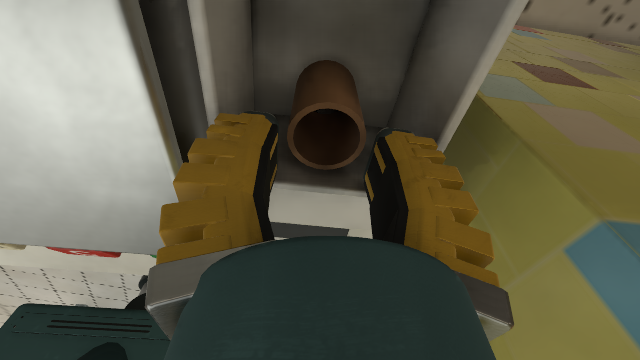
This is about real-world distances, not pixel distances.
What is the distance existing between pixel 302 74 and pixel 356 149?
6.3cm

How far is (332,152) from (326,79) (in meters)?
0.040

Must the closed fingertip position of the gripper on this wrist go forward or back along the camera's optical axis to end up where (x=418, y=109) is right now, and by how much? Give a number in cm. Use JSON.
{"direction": "forward", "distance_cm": 2.6}

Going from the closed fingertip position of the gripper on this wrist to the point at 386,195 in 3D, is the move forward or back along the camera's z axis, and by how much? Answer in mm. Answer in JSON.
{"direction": "back", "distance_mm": 21}

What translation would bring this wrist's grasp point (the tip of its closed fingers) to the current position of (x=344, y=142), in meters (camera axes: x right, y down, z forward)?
(0.012, -0.014, 0.035)

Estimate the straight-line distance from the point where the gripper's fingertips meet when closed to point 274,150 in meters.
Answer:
0.023

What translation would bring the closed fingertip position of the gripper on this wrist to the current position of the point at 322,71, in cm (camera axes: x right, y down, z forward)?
(-0.1, -5.4, 3.0)

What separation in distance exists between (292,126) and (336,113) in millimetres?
65

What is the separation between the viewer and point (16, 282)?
90.30 inches

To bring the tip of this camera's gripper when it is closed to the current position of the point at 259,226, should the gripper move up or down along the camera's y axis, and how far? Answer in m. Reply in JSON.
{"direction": "down", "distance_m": 0.020}

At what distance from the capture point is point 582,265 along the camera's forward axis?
20.2cm

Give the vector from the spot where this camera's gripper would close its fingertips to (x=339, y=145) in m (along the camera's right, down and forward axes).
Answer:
(0.009, -0.013, 0.036)

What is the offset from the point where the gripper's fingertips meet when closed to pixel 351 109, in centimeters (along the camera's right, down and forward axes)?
(1.3, -2.5, 0.3)

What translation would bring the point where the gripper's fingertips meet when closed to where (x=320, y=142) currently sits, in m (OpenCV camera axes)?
(-0.002, -0.015, 0.041)

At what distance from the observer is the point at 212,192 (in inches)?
2.90

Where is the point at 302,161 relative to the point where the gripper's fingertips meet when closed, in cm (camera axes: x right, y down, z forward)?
(-1.2, -0.2, 2.4)

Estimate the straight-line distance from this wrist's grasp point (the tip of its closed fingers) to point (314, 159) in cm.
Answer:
2.8

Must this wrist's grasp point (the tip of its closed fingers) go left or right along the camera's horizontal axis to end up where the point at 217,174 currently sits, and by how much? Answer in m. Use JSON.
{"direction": "left", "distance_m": 0.033}

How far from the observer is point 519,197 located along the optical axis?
26.6 cm

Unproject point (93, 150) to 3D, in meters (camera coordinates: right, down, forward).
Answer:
(-0.095, -0.012, 0.110)
